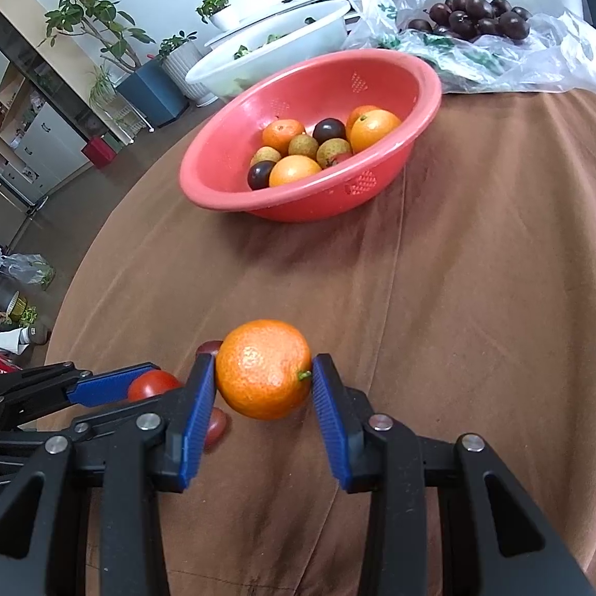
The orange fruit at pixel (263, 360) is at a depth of 108 mm.
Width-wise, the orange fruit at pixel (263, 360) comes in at 35 mm.
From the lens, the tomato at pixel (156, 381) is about 156 mm away.
